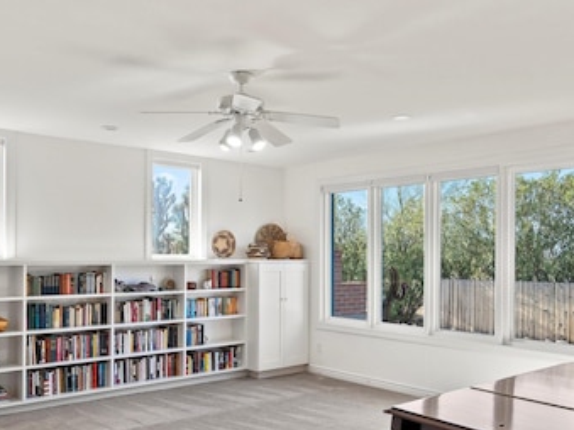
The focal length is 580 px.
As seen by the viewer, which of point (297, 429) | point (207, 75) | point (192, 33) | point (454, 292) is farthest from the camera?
point (454, 292)

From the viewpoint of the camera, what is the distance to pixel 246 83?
3.85m

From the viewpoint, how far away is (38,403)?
210 inches

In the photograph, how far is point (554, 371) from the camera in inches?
100

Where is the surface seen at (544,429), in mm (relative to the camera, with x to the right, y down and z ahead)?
(774, 644, 1664)

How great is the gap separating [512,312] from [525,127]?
1.62 m

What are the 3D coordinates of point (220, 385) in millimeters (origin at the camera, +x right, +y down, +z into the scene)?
(-713, 1861, 6251)

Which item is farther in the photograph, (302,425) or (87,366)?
(87,366)

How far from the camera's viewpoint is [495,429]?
1.65 m

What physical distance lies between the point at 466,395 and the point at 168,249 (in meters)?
4.97

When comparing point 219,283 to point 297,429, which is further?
point 219,283

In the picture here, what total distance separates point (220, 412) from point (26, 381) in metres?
1.76

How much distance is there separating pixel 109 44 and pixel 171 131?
84.3 inches

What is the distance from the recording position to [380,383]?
6.08 meters

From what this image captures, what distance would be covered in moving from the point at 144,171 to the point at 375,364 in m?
3.24

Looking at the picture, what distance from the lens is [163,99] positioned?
14.3ft

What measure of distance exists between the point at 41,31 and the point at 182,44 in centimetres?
70

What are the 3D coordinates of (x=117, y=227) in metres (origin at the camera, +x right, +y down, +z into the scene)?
(-1.76, 0.15, 6.21)

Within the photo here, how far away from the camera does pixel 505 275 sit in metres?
5.16

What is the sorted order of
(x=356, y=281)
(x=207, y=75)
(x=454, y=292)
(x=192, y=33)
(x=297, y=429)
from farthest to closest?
(x=356, y=281) > (x=454, y=292) > (x=297, y=429) > (x=207, y=75) > (x=192, y=33)

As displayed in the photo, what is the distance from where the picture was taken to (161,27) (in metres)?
3.05

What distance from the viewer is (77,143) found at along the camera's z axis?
600cm

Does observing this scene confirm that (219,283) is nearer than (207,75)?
No
